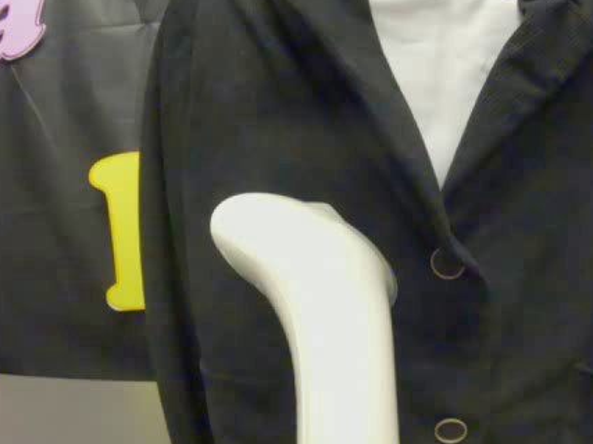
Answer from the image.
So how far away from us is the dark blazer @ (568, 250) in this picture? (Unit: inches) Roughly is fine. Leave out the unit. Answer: 10
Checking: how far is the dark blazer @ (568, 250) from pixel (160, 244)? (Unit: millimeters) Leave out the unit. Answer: 272
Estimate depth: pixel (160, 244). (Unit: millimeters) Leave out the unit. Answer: 291
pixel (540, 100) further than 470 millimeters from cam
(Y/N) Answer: N
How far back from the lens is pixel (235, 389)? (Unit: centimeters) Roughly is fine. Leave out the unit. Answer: 26
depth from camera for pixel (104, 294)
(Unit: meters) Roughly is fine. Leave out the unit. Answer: 0.74
